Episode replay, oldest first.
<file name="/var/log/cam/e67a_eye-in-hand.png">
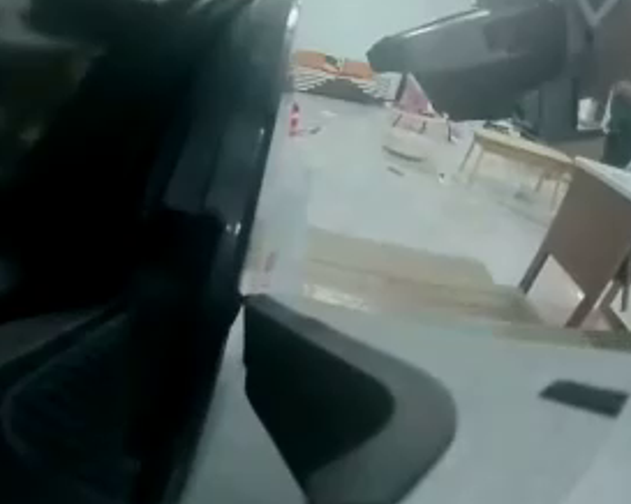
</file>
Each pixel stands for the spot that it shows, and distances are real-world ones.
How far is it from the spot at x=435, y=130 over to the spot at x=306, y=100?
197 centimeters
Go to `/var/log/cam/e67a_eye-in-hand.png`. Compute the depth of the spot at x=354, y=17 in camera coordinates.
530 centimeters
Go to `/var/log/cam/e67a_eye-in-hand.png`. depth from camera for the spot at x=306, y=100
516 centimeters
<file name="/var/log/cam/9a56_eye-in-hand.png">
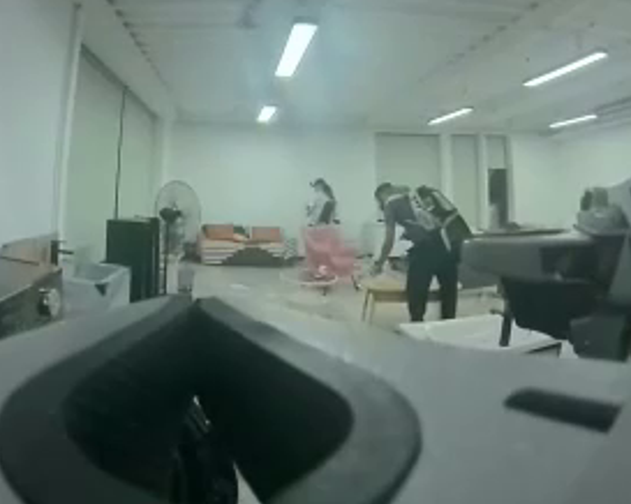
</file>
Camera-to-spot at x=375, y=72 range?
426 centimeters
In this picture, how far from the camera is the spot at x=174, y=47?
308 centimeters
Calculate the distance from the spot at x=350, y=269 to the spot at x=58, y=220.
393 centimeters
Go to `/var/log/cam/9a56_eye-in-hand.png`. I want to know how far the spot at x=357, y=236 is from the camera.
740 centimeters
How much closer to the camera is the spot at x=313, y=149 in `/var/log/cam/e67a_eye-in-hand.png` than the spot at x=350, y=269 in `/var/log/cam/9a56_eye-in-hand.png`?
197 centimeters
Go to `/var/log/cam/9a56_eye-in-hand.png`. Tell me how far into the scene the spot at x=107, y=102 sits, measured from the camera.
306 centimeters
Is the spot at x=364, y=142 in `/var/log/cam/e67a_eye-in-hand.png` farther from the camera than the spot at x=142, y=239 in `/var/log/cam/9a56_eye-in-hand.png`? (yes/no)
Yes
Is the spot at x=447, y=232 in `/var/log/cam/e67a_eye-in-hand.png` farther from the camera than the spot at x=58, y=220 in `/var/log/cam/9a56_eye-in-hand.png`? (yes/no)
Yes
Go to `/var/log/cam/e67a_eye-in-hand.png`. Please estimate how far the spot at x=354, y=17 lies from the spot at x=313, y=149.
375 centimeters
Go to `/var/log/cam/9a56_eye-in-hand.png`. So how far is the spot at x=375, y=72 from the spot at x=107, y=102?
342 centimeters
